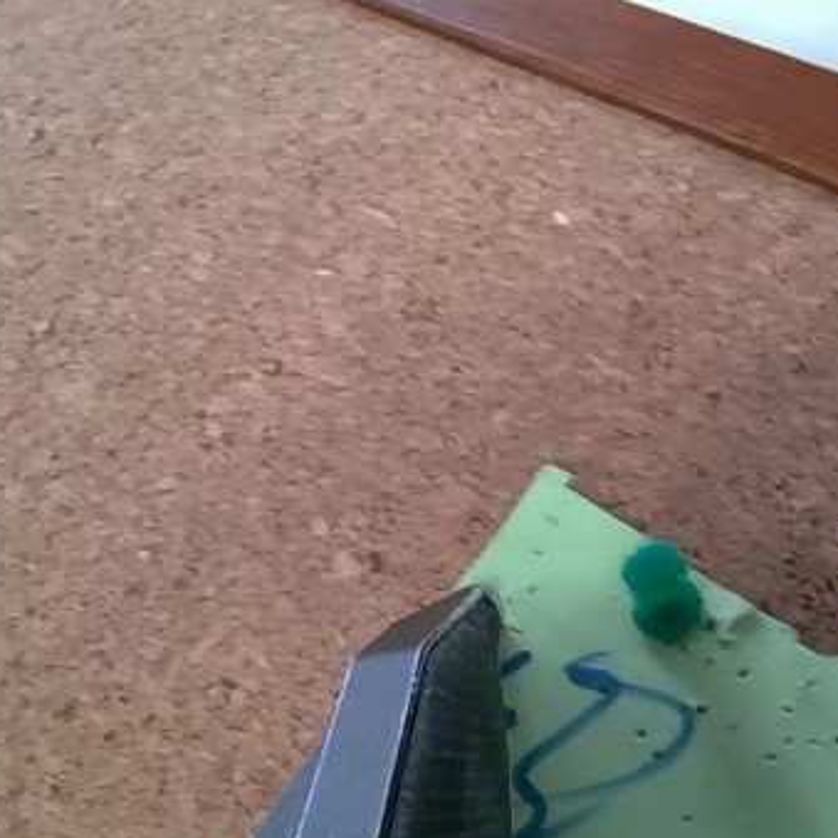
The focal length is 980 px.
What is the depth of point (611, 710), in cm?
10.7
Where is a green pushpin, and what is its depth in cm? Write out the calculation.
Position in the image: (666, 614)
Endpoints: (642, 547), (680, 639)
Apparent size = √((680 - 642)² + (639 - 547)²) = 100 px
Physical size ≈ 1.1 cm
Depth = focal length × physical size / apparent size = 980 × 1.1 / 100 = 10.8 cm
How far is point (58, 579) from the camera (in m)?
0.128
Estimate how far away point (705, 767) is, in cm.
10.2
